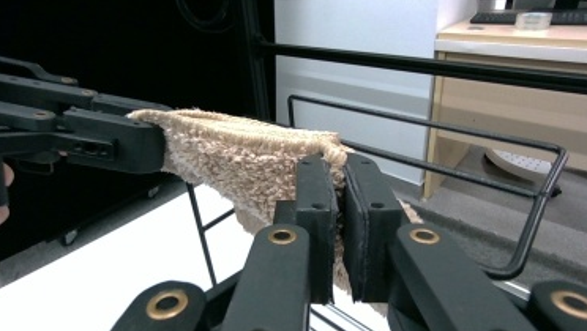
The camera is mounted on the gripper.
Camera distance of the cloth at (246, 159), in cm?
13.6 cm
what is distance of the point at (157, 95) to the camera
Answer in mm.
1408 mm
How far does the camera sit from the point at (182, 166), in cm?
16.1 cm
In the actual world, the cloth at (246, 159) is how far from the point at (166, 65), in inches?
55.7 in
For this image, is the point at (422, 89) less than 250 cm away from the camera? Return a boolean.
True
